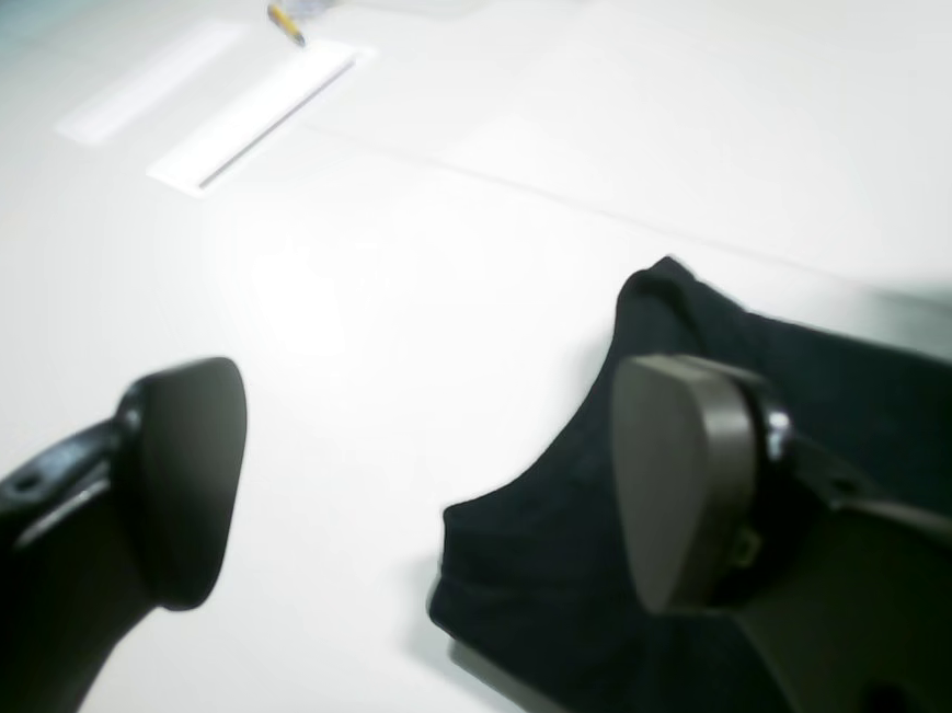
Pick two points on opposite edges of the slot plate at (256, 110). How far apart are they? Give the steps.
Physical span ≈ 21.8 cm
Edge pixels: (170, 184), (339, 43)
Span in the image = √((339 − 170)² + (184 − 43)²) = 220 px
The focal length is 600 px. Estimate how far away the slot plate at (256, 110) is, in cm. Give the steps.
Distance = focal length × physical span ÷ span in the image = 600 × 21.8 ÷ 220 = 59.5 cm
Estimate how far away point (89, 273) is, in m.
0.497
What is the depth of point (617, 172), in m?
0.382
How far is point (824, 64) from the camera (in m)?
0.387
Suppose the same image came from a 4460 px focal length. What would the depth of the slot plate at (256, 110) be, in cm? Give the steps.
Distance = focal length × physical span ÷ span in the image = 4460 × 21.8 ÷ 220 = 441.9 cm
